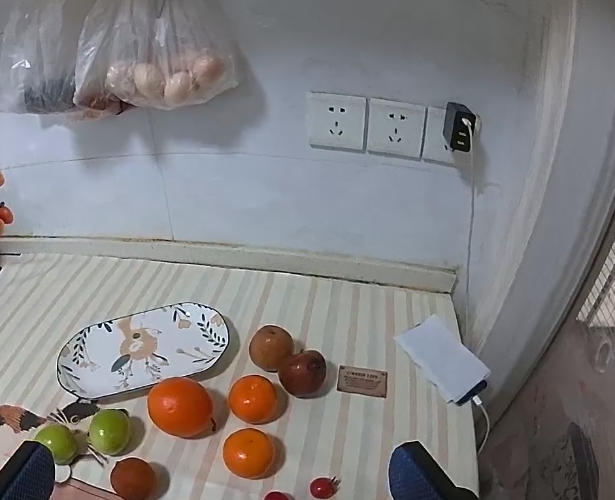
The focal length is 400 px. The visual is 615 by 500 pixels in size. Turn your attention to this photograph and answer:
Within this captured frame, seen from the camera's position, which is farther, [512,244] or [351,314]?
[351,314]

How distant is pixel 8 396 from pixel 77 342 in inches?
6.05

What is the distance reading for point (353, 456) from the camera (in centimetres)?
47.3

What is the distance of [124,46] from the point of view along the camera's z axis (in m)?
0.482

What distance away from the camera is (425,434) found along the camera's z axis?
505mm

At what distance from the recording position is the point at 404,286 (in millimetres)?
766

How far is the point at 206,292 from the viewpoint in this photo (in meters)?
0.725

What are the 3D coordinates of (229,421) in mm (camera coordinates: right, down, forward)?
(-102, 231, 503)

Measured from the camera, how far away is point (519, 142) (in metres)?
0.586

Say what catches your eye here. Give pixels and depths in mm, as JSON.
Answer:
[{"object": "red apple", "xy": [301, 372], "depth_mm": 519}, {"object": "brown pear", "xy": [272, 348], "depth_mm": 552}]

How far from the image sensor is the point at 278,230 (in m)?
0.749

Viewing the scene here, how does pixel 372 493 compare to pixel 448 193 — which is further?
pixel 448 193

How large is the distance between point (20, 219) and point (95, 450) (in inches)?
24.79

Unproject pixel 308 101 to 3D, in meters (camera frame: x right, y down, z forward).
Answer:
(0.009, -0.232, 0.603)

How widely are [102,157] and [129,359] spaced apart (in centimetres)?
38.8

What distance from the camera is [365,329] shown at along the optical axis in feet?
2.200

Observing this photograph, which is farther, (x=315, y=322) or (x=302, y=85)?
(x=315, y=322)

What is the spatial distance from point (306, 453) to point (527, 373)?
16.77 inches
